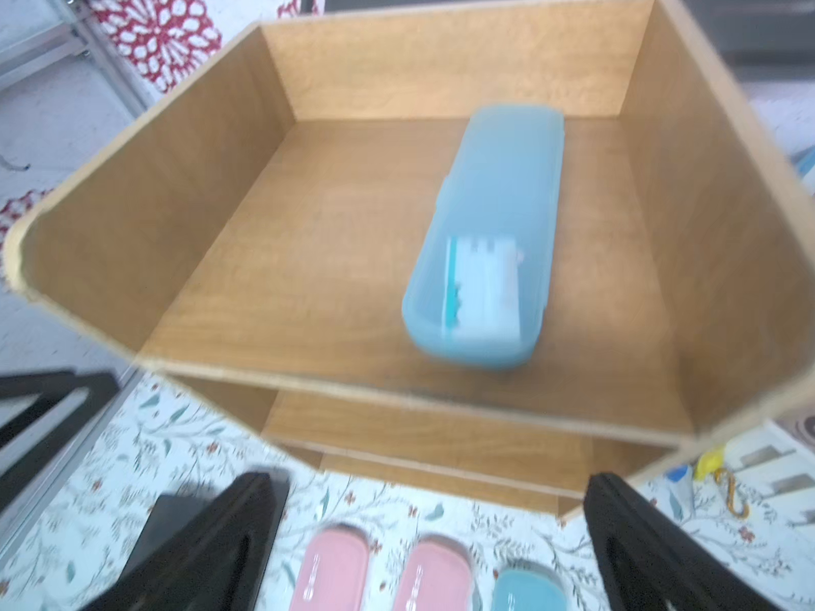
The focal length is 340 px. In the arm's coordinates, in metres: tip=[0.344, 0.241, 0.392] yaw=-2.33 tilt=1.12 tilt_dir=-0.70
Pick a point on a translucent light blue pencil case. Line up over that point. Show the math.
Translucent light blue pencil case: pixel (475, 300)
Going straight down, the gripper lands at: (469, 565)
Offset right in the picture ≈ 0.019 m
Offset up in the picture ≈ 0.091 m
Picture right, in the arm's axes = (cos(yaw), sin(yaw)) = (cos(-2.33), sin(-2.33)) = (-0.688, -0.725)
Picture up, in the arm's axes = (-sin(yaw), cos(yaw)) = (0.725, -0.688)
Move = offset right · picture right + offset up · picture up = 0.019 · (-0.688, -0.725) + 0.091 · (0.725, -0.688) = (0.053, -0.076) m
Goal = tip + move = (0.344, 0.241) + (0.053, -0.076) = (0.397, 0.165) m
Length of the move = √(0.053² + (-0.076)²) = 0.093 m
Lined up before moving (within 0.02 m)? 0.093 ≥ 0.02, so no
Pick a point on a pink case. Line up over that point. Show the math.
Pink case: pixel (329, 588)
Going straight down, the gripper lands at: (469, 565)
Offset right in the picture ≈ -0.164 m
Offset up in the picture ≈ -0.022 m
Picture right, in the arm's axes = (cos(yaw), sin(yaw)) = (cos(-2.33), sin(-2.33)) = (-0.688, -0.725)
Picture up, in the arm's axes = (-sin(yaw), cos(yaw)) = (0.725, -0.688)
Move = offset right · picture right + offset up · picture up = -0.164 · (-0.688, -0.725) + (-0.022) · (0.725, -0.688) = (0.097, 0.134) m
Goal = tip + move = (0.344, 0.241) + (0.097, 0.134) = (0.441, 0.375) m
Length of the move = √(0.097² + 0.134²) = 0.165 m
Lined up before moving (within 0.02 m)? 0.165 ≥ 0.02, so no
